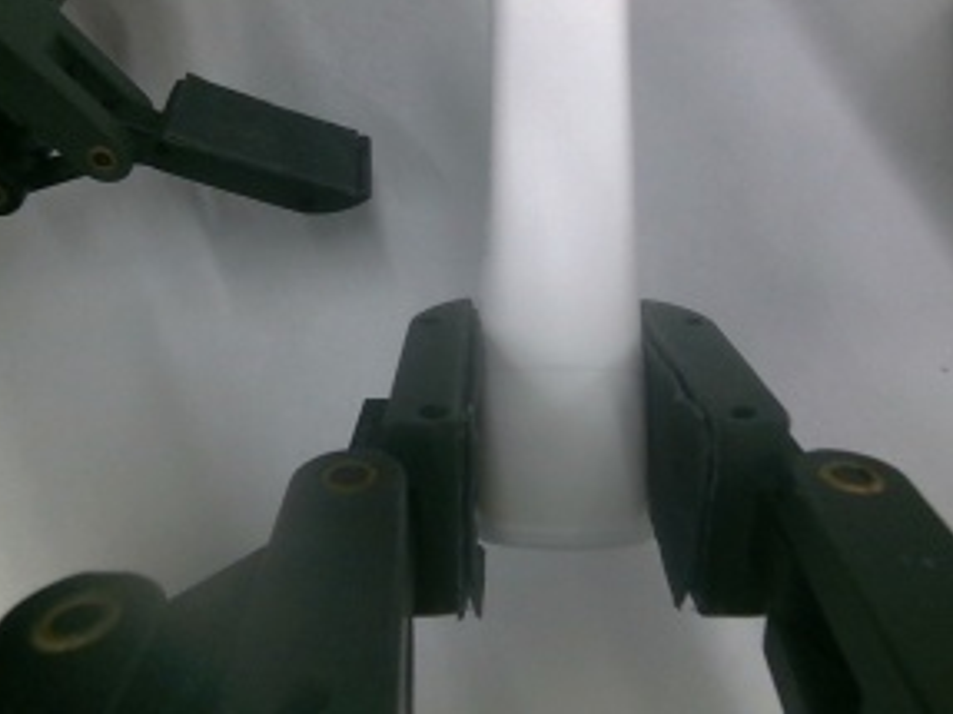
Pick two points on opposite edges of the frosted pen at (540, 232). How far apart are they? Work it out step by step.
Real span ≈ 1.6 cm
Endpoints: (489, 232), (632, 232)
Apparent span = 632 − 489 = 143 px
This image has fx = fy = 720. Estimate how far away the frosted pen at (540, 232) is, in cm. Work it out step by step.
Distance = focal length × real span ÷ apparent span = 720 × 1.6 ÷ 143 = 8.1 cm
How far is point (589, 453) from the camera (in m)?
0.08
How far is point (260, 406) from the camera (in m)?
0.16
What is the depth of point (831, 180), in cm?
14.9
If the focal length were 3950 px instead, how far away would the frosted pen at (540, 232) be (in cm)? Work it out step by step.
Distance = focal length × real span ÷ apparent span = 3950 × 1.6 ÷ 143 = 44.2 cm
